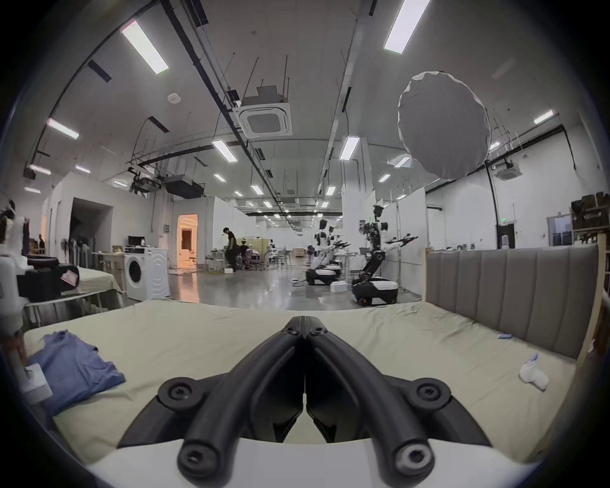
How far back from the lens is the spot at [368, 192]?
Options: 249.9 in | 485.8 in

249.9 in

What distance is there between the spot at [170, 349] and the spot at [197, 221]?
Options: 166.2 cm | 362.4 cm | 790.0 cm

790.0 cm

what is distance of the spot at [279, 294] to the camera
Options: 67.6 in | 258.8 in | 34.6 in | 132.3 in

132.3 in

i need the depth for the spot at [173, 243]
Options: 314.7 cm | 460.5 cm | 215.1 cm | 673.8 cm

673.8 cm

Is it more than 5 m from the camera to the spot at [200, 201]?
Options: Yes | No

Yes

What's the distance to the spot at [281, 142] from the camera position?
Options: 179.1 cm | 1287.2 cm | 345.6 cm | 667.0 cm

667.0 cm

